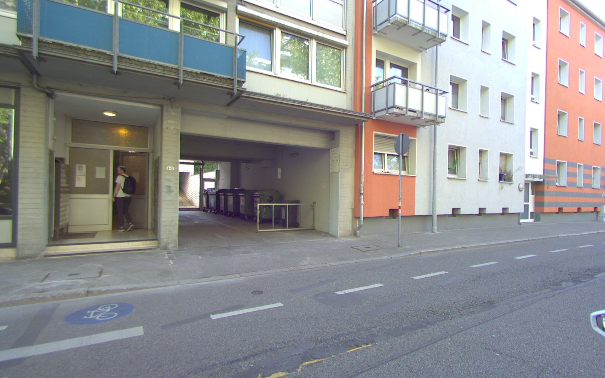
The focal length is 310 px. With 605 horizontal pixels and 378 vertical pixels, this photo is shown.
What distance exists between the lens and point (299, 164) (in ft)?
41.2

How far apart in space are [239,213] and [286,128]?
6.83 m

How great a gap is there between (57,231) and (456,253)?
34.0 feet

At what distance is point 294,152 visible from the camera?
12757mm

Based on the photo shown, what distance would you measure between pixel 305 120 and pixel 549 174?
1522 cm

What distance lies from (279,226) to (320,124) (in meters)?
3.69

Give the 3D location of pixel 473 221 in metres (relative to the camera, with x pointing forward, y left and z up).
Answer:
(13.88, -7.53, -1.30)

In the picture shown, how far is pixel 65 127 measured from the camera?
8.46m

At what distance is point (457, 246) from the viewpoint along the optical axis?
9305 mm

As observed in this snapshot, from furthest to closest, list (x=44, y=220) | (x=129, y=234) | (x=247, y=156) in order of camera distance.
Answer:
1. (x=247, y=156)
2. (x=129, y=234)
3. (x=44, y=220)

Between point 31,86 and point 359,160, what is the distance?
8.33 metres

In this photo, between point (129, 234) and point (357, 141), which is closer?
point (129, 234)

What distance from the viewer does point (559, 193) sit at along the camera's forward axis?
58.5 feet

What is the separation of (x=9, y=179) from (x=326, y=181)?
26.7ft

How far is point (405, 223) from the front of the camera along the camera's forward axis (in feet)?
38.5

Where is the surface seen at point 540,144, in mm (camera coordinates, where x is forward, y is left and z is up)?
(16756, -12742, 2416)

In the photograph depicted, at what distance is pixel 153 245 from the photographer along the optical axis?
758 cm

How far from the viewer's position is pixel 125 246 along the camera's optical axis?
7.29 m

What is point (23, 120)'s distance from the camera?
20.1ft

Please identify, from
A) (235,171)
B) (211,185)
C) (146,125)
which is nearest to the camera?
(146,125)

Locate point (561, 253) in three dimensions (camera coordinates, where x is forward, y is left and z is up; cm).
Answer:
(828, -685, -159)

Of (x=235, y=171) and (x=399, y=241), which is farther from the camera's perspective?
(x=235, y=171)

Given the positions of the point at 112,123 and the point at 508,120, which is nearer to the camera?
the point at 112,123
